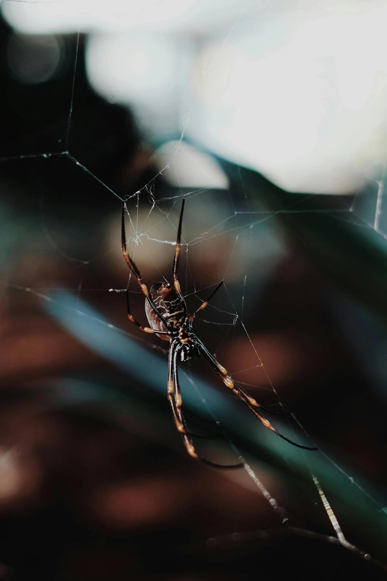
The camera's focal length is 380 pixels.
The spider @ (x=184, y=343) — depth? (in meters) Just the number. 0.115
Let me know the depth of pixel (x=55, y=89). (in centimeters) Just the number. 12.1
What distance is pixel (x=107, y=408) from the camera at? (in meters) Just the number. 0.160
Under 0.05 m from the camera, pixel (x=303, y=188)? No
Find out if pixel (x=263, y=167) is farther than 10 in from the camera No
